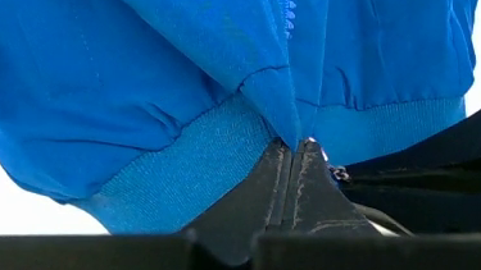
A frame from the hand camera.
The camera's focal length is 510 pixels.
Does the ribbed hem at pixel 184,174 appear to the right of the jaws?
No.
For avoiding the jacket at pixel 107,14, which lateral direction is correct for the gripper?
Right.
I need the image direction: is the jacket at pixel 107,14 up or down from the ribbed hem at pixel 184,174 in this shot?
Up.
